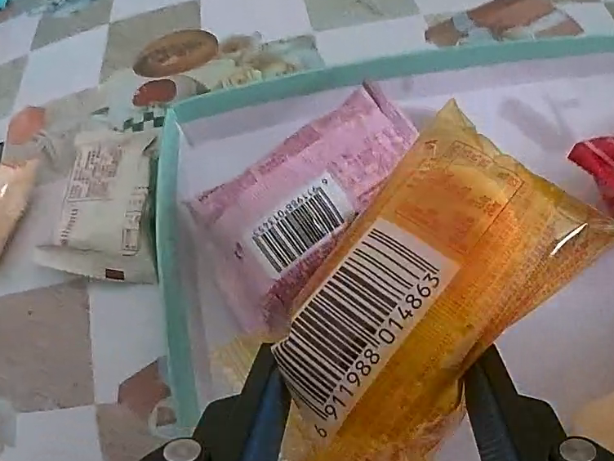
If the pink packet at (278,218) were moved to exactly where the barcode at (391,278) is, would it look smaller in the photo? No.
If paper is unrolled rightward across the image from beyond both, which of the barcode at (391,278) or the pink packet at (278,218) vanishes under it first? The pink packet.
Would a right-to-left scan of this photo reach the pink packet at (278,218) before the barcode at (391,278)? No.
